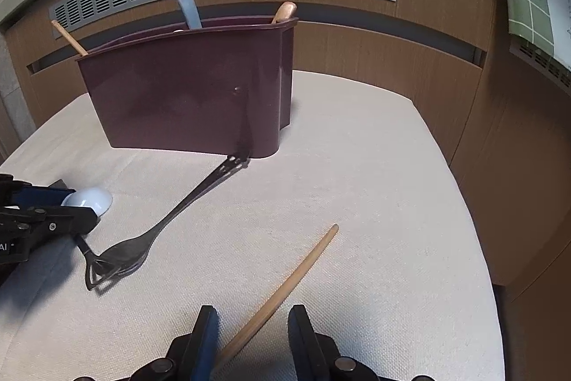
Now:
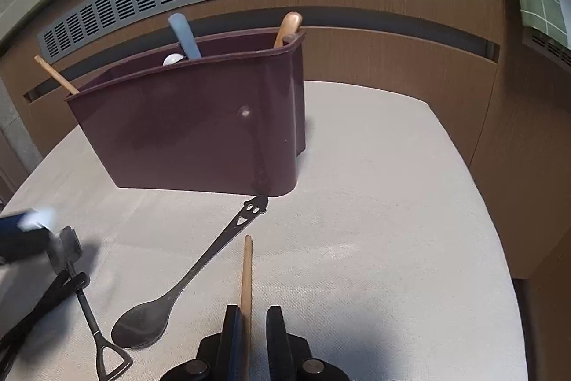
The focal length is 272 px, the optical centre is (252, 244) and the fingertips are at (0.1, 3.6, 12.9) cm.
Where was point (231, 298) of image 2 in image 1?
[208, 236]
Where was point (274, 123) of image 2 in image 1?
[261, 89]
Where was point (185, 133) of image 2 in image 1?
[181, 94]
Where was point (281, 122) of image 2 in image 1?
[268, 89]
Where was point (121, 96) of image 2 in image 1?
[128, 57]
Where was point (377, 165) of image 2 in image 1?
[356, 141]
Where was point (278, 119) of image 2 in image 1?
[265, 86]
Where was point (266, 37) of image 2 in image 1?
[264, 19]
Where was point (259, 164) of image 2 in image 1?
[244, 125]
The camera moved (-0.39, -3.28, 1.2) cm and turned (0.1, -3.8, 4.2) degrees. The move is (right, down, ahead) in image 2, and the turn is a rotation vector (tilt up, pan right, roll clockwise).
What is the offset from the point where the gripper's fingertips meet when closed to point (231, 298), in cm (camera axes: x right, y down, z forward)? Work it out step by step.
In image 1: (208, 236)
Lens distortion: small
Without the rotation = (208, 236) rotated by (-0.1, 3.8, -4.2) degrees = (226, 239)
Shift in y = 239 - 298 = -59 px
Pixels from centre = 239 - 244 = -5 px
Depth = (focal length · move down - pixels from centre · move ahead) / shift = (272 · (-3.28) - (-5) · 1.2) / (-59) = (-892.16 - (-6)) / (-59) = -886.16 / (-59) = 15.0 cm
Right of the camera = (x - centre x) · depth / focal length = (231 - 252) · 15.0 / 272 = -1.2 cm
Down from the camera = (y - centre y) · depth / focal length = (298 - 244) · 15.0 / 272 = 3.0 cm
From the fingertips = (right, down, depth) - fingertips = (-1.2, 3.0, 15.0) - (0.1, 3.6, 12.9) = (-1.3, -0.6, 2.1) cm
Would the fingertips close on that exact spot? no
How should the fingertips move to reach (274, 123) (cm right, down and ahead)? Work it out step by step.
In image 1: (261, 89)
Lens distortion: too large to triangulate
Depth by eye ≈ 14.7 cm
Right of the camera ≈ 1.3 cm
Down from the camera ≈ -7.1 cm
From the fingertips = (right, down, depth) - fingertips = (1.3, -7.1, 14.7) - (0.1, 3.6, 12.9) = (1.2, -10.7, 1.8) cm
Would the fingertips close on that exact spot? no
